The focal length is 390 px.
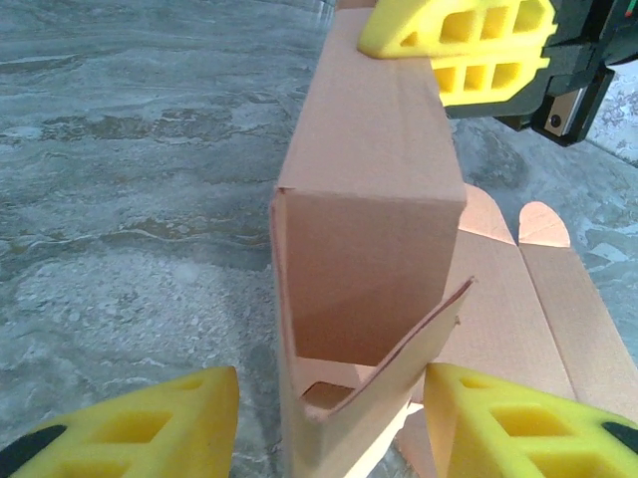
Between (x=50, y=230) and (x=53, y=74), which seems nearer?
(x=50, y=230)

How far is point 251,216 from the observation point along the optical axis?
221mm

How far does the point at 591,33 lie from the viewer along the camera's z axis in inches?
5.57

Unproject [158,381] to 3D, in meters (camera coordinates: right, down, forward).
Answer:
(-0.062, 0.053, 0.145)

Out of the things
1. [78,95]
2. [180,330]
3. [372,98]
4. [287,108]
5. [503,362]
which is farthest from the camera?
[287,108]

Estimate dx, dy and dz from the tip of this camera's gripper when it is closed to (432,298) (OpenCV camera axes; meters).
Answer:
(0.023, -0.022, -0.005)

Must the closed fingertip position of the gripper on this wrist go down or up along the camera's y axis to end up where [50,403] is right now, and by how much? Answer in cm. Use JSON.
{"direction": "down", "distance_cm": 2.0}

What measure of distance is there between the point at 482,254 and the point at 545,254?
0.168 feet

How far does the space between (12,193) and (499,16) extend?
8.82 inches

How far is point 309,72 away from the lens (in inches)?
15.38

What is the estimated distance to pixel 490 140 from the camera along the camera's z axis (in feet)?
1.28

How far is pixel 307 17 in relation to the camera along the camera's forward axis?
1.720 feet

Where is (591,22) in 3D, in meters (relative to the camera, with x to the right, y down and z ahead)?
(0.097, -0.078, 0.140)

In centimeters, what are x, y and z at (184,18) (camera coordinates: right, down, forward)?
(-14.6, -23.2, 40.6)

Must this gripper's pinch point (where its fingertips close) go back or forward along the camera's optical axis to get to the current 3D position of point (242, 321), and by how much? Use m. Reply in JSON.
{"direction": "forward", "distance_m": 0.080}

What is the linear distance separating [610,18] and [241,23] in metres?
0.40

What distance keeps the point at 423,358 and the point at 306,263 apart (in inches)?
1.34

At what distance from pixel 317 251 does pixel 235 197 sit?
0.15 metres

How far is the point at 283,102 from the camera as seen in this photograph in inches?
12.98

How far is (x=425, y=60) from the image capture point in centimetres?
13.4

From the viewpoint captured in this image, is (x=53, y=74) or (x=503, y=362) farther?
(x=53, y=74)

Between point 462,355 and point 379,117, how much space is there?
0.14 meters

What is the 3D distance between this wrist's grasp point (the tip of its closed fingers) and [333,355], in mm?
10

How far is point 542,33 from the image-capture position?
13.3 centimetres

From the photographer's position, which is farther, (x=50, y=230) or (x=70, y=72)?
(x=70, y=72)

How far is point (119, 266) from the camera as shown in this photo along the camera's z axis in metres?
0.17

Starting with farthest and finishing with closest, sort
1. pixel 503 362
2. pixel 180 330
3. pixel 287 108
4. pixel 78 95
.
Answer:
pixel 287 108, pixel 78 95, pixel 503 362, pixel 180 330
